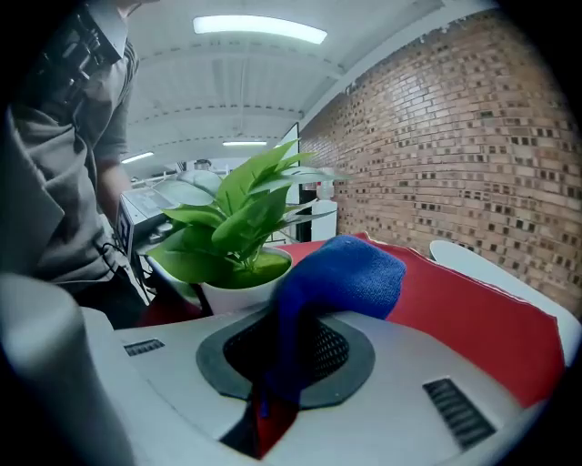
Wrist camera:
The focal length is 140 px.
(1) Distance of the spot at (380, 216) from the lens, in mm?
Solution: Around 1396 millimetres.
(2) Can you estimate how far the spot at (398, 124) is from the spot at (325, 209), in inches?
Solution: Roughly 55.4 inches in a straight line.
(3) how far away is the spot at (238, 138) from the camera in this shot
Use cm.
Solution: Roughly 422.8 centimetres.
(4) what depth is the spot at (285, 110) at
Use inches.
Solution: Depth: 111.2 inches.
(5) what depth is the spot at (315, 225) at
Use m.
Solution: The camera is 2.186 metres from the spot at (315, 225).
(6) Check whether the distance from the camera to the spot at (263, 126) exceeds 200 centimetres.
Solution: yes
